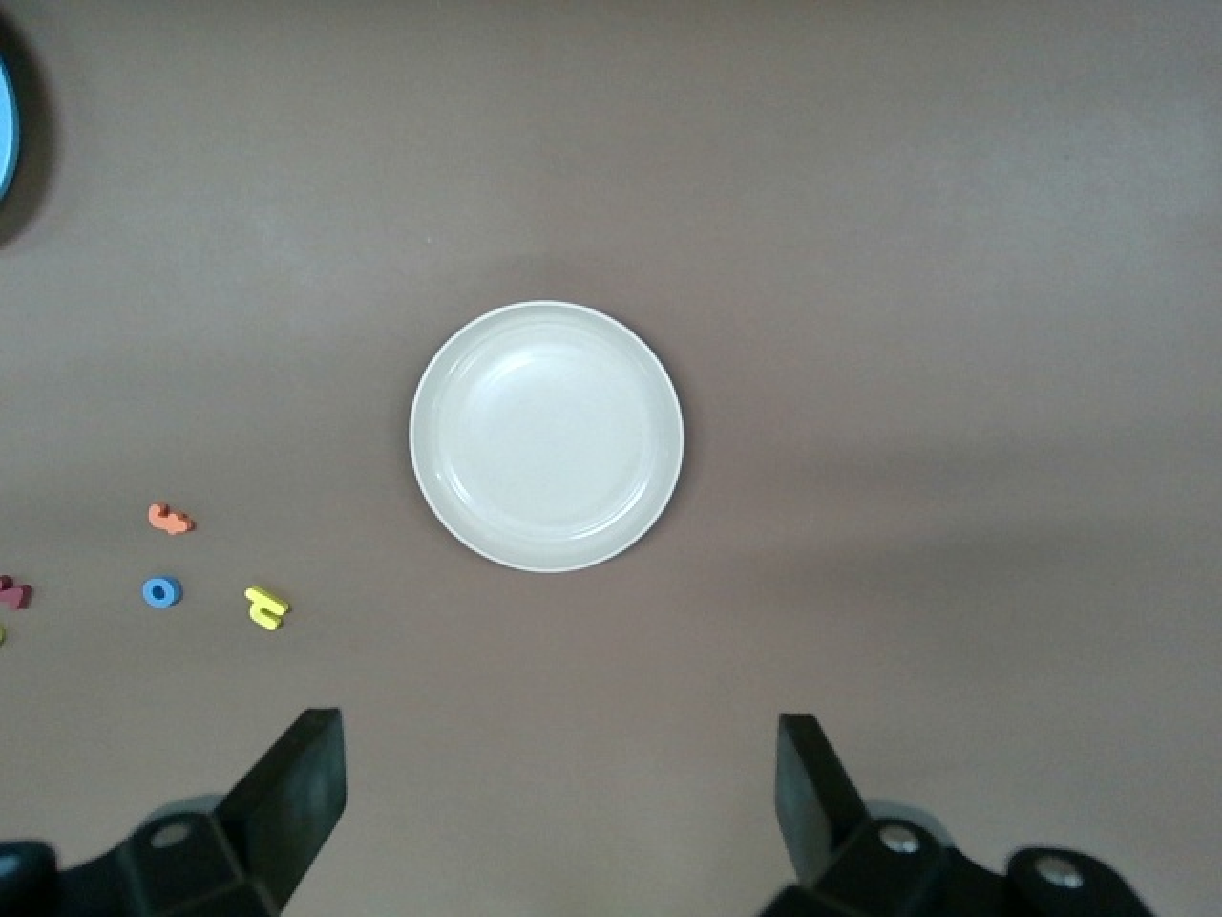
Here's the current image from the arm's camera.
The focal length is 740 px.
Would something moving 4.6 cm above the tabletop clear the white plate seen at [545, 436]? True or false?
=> true
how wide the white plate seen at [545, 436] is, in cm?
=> 19.7 cm
